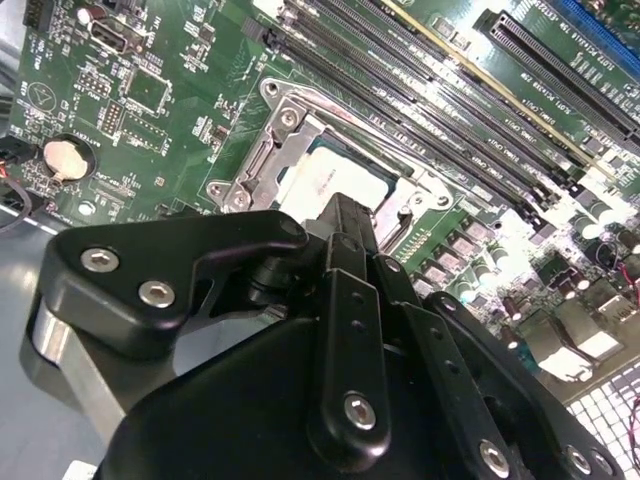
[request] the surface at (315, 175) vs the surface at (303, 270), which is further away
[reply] the surface at (315, 175)
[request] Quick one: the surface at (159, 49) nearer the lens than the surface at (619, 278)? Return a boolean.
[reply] true
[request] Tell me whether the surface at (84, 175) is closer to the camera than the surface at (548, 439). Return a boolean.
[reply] false
